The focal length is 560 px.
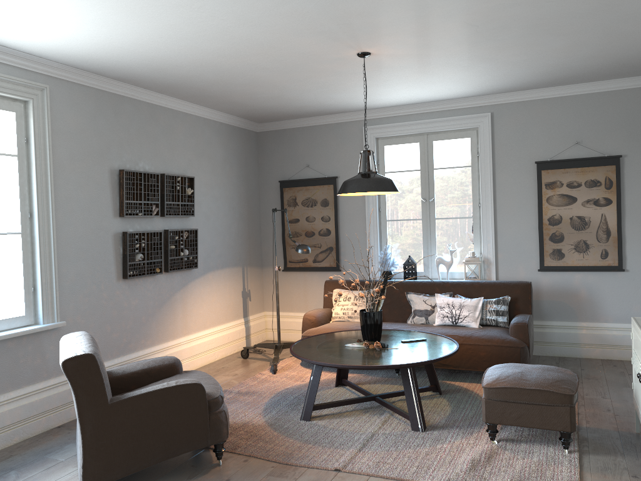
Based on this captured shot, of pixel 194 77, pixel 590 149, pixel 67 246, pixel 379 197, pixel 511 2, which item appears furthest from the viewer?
pixel 379 197

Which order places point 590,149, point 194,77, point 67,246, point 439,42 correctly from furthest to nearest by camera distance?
1. point 590,149
2. point 194,77
3. point 67,246
4. point 439,42

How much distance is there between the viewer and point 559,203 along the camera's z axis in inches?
222

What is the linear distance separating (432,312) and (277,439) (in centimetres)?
222

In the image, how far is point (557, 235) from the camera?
18.6 ft

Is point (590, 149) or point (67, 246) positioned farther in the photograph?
point (590, 149)

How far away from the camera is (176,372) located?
382cm

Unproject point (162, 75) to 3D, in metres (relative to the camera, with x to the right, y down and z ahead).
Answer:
(-1.33, -1.35, 4.66)

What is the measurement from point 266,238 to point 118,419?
4160mm

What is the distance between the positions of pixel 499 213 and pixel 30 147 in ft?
14.6

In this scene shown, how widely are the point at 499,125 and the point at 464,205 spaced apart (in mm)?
919

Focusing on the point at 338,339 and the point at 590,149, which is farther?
the point at 590,149

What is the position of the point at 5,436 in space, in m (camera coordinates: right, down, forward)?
(-2.15, 1.36, 3.79)

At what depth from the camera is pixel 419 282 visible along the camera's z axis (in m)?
5.71

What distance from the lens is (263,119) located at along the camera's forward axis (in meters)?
6.71

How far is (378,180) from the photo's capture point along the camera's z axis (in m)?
4.11

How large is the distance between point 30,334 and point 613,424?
4.15 metres

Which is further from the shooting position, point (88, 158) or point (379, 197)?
point (379, 197)

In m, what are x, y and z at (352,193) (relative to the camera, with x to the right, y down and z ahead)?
(0.26, -0.35, 4.51)

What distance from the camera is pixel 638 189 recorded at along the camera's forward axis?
539 cm

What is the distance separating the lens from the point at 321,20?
3548 millimetres

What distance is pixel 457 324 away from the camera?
5.20 m

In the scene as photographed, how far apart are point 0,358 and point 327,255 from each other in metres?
3.74
